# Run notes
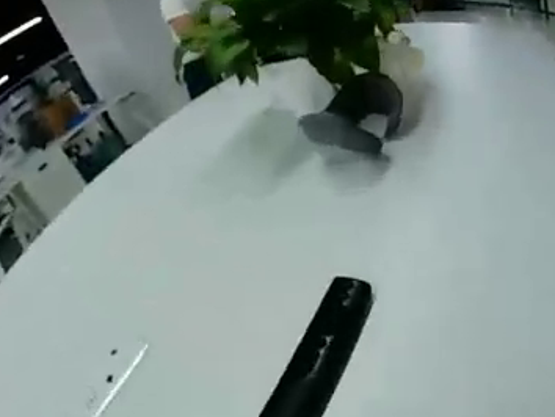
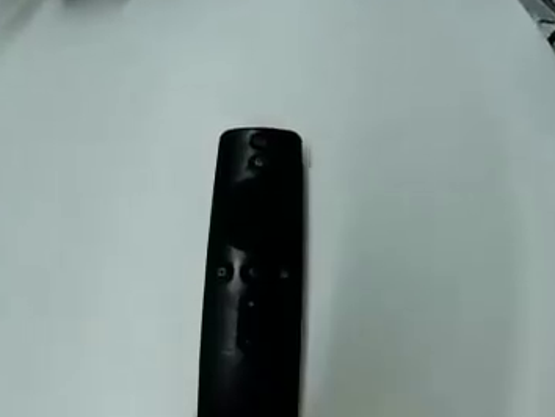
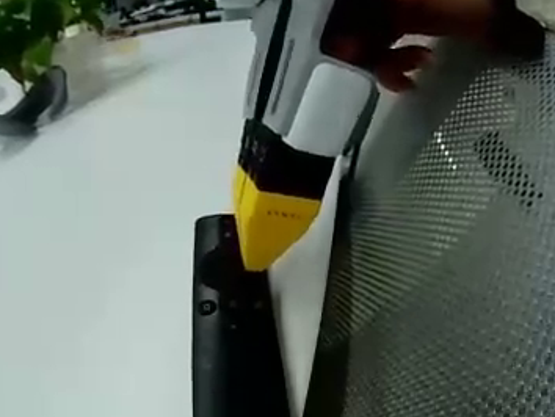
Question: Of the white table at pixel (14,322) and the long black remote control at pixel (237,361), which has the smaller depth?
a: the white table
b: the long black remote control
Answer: b

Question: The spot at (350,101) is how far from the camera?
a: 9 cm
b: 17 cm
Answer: a

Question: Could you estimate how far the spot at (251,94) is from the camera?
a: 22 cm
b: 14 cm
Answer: b

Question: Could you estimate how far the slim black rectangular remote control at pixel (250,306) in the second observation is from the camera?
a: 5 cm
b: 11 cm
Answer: b

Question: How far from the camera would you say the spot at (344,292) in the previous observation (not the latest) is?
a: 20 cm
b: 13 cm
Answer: b

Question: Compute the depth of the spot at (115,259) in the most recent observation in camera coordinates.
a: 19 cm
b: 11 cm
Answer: a

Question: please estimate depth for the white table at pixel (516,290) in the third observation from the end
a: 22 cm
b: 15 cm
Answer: a

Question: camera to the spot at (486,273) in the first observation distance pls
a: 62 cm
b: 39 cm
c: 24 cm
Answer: c

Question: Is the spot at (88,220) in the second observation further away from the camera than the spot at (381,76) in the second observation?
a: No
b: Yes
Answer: a

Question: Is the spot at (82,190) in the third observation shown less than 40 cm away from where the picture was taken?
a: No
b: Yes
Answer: b

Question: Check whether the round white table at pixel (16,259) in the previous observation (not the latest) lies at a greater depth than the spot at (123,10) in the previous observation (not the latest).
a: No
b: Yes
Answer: a

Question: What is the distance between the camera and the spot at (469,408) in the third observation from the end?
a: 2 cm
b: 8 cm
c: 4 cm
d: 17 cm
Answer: d

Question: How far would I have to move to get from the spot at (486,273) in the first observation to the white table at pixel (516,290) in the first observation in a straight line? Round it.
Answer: 3 cm.

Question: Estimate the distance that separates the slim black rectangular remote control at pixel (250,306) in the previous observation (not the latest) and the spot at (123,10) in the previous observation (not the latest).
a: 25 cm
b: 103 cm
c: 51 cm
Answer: a

